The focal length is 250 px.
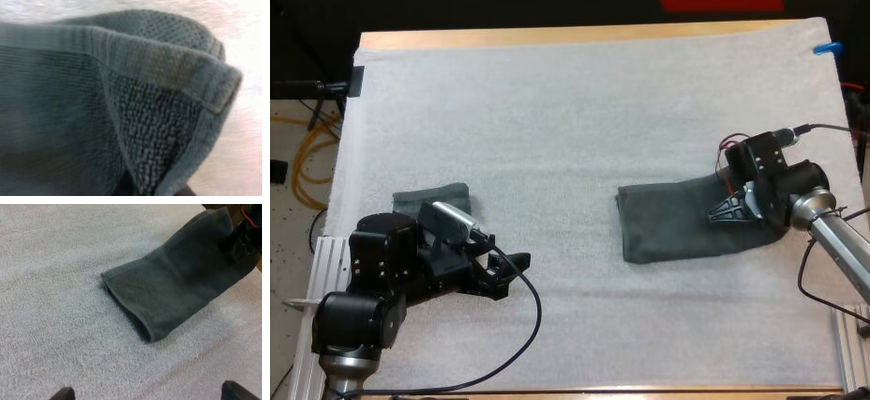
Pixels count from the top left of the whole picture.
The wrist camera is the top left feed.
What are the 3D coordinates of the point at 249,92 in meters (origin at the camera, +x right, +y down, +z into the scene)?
(0.101, -0.008, 0.221)

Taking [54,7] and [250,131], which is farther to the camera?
[250,131]

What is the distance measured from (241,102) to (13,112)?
7.38 inches

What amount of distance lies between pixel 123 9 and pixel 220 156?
146mm

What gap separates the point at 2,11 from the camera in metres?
0.16

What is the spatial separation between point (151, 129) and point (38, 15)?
11.6 cm

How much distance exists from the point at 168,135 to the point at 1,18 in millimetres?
133

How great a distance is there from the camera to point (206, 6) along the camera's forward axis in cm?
20.3

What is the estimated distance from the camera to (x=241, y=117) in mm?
220

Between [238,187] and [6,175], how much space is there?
0.20 metres

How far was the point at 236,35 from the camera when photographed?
21.3 cm

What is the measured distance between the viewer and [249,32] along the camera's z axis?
0.22 meters

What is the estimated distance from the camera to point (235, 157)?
0.728 feet

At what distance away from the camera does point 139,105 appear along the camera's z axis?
0.395 feet

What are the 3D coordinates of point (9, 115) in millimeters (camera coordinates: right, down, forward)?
(-93, 10, 188)

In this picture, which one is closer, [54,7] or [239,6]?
[54,7]

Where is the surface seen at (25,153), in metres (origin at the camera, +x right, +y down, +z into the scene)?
(-0.083, 0.040, 0.193)

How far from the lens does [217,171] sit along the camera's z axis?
21.8 centimetres

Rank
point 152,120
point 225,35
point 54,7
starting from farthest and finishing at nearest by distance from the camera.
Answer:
point 225,35 > point 54,7 > point 152,120

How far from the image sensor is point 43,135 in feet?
0.62

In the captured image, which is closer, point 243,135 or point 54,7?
point 54,7

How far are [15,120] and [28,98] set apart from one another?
2.0 cm

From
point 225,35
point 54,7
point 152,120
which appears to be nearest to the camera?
point 152,120
